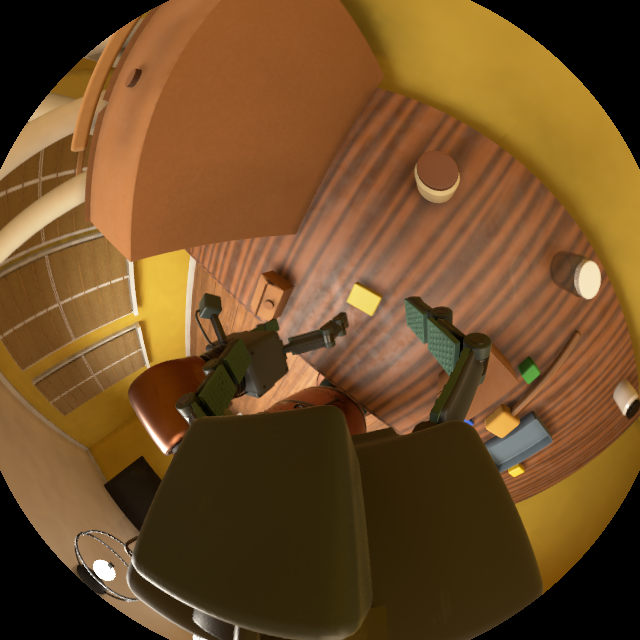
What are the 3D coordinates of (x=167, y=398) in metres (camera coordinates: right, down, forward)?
(-0.130, 0.067, 0.141)

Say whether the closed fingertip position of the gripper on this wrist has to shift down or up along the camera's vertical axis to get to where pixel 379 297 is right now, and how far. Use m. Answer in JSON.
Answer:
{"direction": "up", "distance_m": 0.066}

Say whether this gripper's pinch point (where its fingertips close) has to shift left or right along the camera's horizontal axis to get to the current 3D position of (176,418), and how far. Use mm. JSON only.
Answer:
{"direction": "left", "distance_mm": 122}

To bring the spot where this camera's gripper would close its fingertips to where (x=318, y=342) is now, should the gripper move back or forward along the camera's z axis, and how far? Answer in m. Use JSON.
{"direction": "forward", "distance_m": 0.096}

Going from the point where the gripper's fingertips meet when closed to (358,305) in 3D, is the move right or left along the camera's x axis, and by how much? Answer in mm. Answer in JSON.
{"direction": "right", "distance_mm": 99}

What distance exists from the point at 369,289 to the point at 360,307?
2.11 inches

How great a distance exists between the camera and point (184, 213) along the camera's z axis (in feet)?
0.843

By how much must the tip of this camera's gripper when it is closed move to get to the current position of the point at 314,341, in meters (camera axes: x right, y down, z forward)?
(-0.010, 0.017, 0.095)

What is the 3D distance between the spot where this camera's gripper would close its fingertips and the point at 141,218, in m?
0.292

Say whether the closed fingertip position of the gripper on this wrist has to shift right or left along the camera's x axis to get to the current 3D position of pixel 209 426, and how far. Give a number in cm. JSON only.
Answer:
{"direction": "left", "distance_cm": 2.3}

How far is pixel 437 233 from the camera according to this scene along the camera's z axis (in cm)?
41.3

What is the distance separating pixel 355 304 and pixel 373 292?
0.195 feet

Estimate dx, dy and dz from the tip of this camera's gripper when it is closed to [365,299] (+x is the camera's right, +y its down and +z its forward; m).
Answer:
(0.114, -0.062, 0.366)

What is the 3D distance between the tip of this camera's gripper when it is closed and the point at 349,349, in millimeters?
492

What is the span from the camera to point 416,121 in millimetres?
313

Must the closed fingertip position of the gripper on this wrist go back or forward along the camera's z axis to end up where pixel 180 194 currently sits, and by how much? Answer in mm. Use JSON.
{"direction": "forward", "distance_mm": 55}

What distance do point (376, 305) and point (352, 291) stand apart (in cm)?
7.2

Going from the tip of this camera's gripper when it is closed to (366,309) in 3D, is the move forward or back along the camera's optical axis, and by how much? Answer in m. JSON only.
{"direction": "forward", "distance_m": 0.375}

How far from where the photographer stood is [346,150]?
0.425 m

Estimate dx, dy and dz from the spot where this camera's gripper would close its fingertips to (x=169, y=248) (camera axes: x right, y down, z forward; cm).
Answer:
(-24.9, -12.7, 10.3)
